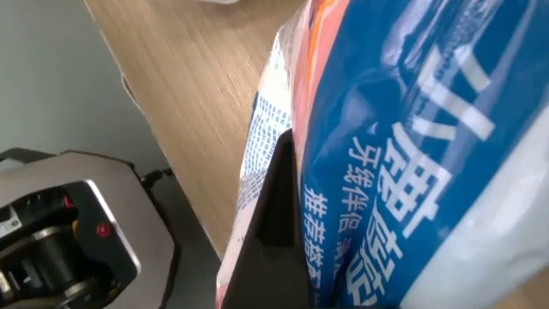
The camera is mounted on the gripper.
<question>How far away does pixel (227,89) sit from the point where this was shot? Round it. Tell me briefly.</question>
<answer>Looks like 39 centimeters.</answer>
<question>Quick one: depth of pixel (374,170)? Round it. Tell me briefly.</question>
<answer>The depth is 6 centimeters.</answer>
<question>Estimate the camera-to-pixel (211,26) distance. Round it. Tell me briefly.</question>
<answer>Approximately 42 centimeters.</answer>
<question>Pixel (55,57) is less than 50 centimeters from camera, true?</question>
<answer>no</answer>
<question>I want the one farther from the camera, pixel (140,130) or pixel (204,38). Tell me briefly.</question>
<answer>It's pixel (140,130).</answer>
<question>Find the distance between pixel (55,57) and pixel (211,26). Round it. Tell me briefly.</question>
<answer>Roughly 94 centimeters in a straight line.</answer>
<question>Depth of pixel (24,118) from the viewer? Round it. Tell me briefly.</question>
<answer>109 centimeters, roughly.</answer>
